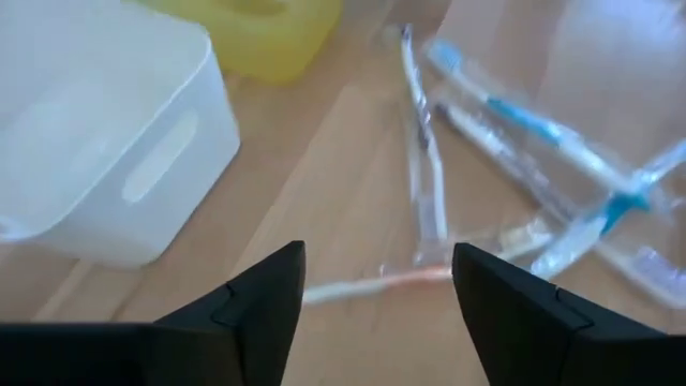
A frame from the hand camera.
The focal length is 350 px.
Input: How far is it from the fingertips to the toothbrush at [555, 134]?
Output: 0.180 m.
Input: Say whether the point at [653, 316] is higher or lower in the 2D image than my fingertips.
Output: Lower.
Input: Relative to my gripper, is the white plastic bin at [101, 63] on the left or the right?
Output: Left.
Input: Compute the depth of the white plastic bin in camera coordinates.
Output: 0.265 m.
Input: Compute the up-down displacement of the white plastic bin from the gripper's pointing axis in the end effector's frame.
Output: Up: 0.061 m.
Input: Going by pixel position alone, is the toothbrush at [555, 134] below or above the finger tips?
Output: Above.
